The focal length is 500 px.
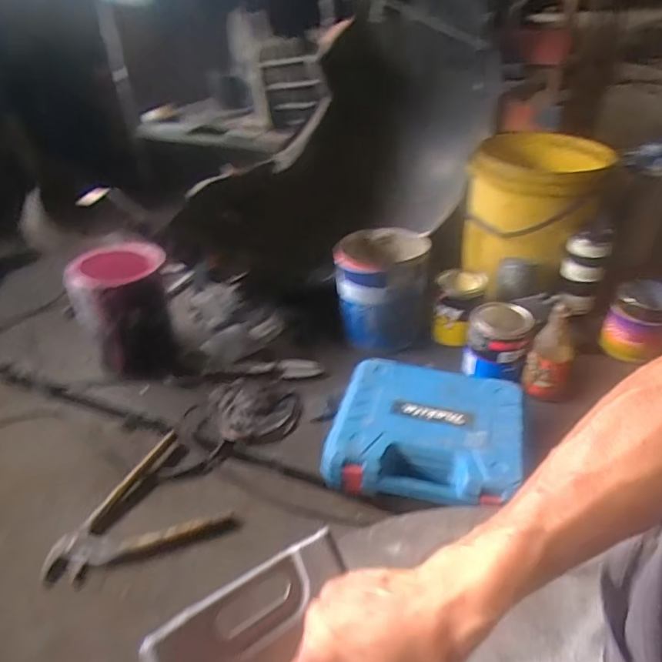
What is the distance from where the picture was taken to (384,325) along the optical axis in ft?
3.18

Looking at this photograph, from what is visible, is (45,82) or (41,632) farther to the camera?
(45,82)

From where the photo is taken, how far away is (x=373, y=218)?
136.4 centimetres

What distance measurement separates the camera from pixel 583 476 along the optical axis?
284 mm

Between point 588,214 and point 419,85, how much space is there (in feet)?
1.61

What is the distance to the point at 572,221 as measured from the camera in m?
1.00

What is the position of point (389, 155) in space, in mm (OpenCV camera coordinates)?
(139, -422, 1191)

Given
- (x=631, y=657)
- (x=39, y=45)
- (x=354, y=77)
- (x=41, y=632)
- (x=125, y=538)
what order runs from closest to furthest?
1. (x=631, y=657)
2. (x=41, y=632)
3. (x=125, y=538)
4. (x=354, y=77)
5. (x=39, y=45)

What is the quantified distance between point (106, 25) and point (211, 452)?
3.791 feet

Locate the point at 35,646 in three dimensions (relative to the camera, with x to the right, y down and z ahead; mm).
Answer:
(-340, 364, 572)

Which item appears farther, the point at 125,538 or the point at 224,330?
the point at 224,330

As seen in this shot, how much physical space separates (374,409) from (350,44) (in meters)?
0.82

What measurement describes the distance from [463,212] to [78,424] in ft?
2.90

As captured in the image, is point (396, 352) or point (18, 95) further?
point (18, 95)

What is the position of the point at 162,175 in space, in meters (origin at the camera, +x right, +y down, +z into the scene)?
(-0.528, -0.487, 1.559)

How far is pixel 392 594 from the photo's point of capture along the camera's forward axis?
0.945 feet

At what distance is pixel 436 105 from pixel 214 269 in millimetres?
687

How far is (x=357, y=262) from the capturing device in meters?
0.90

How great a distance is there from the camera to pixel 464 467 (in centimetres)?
67.2

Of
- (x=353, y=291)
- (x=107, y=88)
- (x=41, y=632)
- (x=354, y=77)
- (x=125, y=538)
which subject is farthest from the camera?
(x=107, y=88)

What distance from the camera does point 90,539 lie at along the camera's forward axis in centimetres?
67.4

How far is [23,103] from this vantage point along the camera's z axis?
1.35 m

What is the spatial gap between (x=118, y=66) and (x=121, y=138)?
189mm
